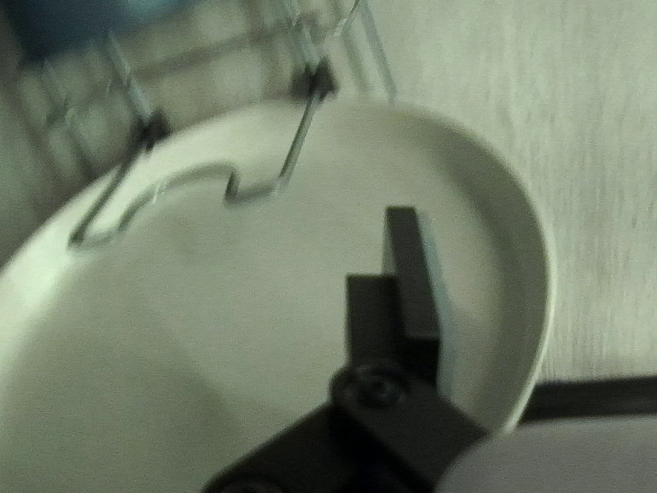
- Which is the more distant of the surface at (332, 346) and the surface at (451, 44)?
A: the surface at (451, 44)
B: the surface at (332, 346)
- A
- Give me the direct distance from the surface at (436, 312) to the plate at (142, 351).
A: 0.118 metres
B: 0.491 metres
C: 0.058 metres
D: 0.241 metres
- D
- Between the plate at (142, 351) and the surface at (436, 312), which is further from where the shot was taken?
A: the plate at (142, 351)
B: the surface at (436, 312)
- A
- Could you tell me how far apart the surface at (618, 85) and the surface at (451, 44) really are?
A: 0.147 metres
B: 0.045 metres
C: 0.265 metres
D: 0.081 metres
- D
